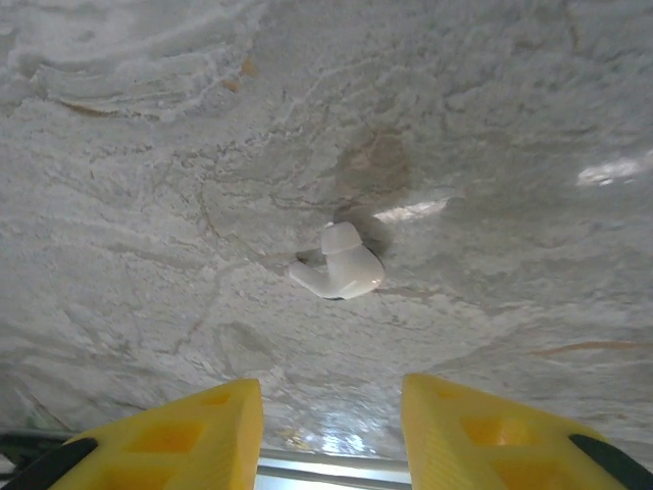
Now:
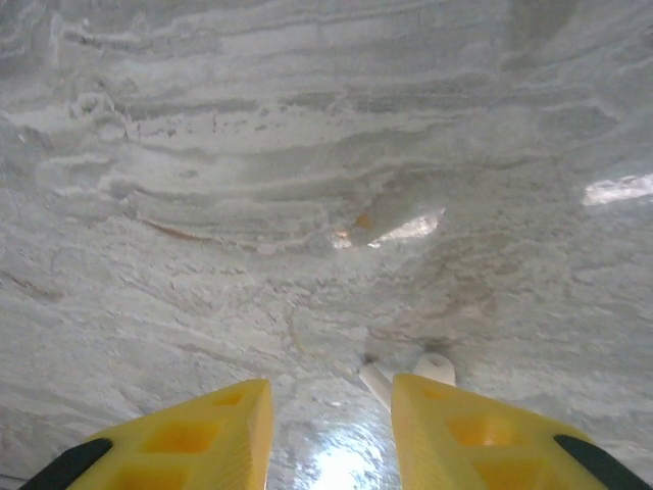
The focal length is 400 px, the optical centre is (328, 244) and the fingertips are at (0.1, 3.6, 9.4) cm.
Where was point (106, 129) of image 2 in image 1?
out of view
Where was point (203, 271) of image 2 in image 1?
[116, 152]
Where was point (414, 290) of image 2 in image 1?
[305, 144]
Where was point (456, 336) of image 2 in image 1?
[351, 194]
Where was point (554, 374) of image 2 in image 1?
[447, 227]
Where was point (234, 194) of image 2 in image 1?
[130, 54]
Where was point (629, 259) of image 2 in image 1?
[492, 75]
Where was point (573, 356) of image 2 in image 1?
[460, 203]
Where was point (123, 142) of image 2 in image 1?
[22, 6]
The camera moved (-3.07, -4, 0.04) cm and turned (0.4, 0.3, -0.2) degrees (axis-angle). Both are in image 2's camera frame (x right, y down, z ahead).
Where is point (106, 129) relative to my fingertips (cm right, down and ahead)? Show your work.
Same point in image 1: out of view, so can't triangulate
Depth by eye ≈ 11.6 cm
Right of the camera = (x - centre x) × depth / focal length = (106 - 328) × 11.6 / 400 = -6.4 cm
Down from the camera = (y - centre y) × depth / focal length = (129 - 244) × 11.6 / 400 = -3.3 cm
From the fingertips = (right, down, depth) - fingertips = (-6.4, -3.3, 11.6) - (0.1, 3.6, 9.4) = (-6.5, -6.9, 2.2) cm
Between the fingers? no
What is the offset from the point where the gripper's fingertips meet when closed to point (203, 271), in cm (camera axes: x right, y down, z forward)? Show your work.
Same point in image 1: (116, 152)
Lens distortion: small
Corrected for the turn = (116, 152) rotated by (-0.4, -0.3, 0.2) degrees = (114, 154)
Disparity in y = 154 - 271 = -117 px
Pixels from centre = 154 - 244 = -90 px
Depth = (focal length × move down - pixels from centre × move ahead) / disparity = (400 × (-4) - (-90) × 0.04) / (-117) = (-1600 - (-3.6)) / (-117) = -1596.4 / (-117) = 13.6 cm
Right of the camera = (x - centre x) × depth / focal length = (203 - 328) × 13.6 / 400 = -4.2 cm
Down from the camera = (y - centre y) × depth / focal length = (271 - 244) × 13.6 / 400 = 0.9 cm
From the fingertips = (right, down, depth) - fingertips = (-4.2, 0.9, 13.6) - (0.1, 3.6, 9.4) = (-4.3, -2.7, 4.2) cm
Between the fingers? no
